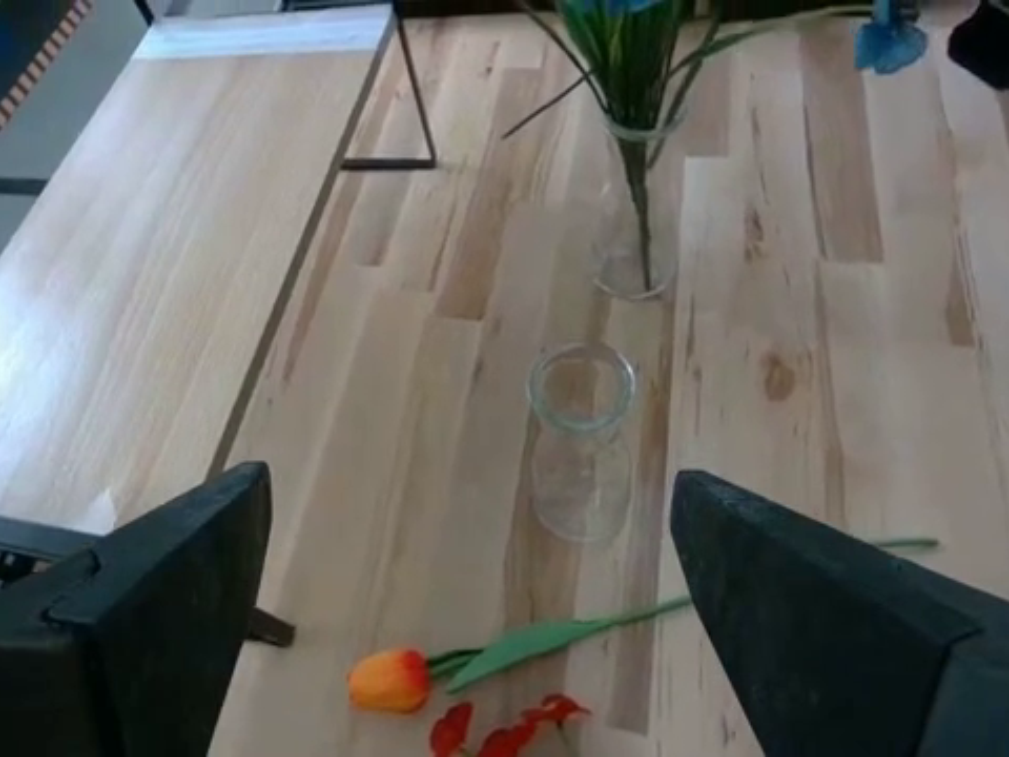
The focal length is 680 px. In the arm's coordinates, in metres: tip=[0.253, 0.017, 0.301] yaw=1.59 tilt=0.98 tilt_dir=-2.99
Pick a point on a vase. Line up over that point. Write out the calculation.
Vase: at (633, 244)
Where the gripper would land: (550, 754)
Error right in the image ≈ 0.096 m
Error up in the image ≈ 0.331 m
Image right, in the arm's axes = (cos(yaw), sin(yaw)) = (cos(1.59), sin(1.59)) = (-0.019, 1.000)
Image up, in the arm's axes = (-sin(yaw), cos(yaw)) = (-1.000, -0.019)
Move = error right × image right + error up × image up = 0.096 × (-0.019, 1.000) + 0.331 × (-1.000, -0.019) = (-0.333, 0.090) m
Goal = tip + move = (0.253, 0.017) + (-0.333, 0.090) = (-0.080, 0.107) m
Distance to move = √((-0.333)² + 0.090²) = 0.345 m
Already lined up (within 0.02 m)? 0.345 ≥ 0.02, so no
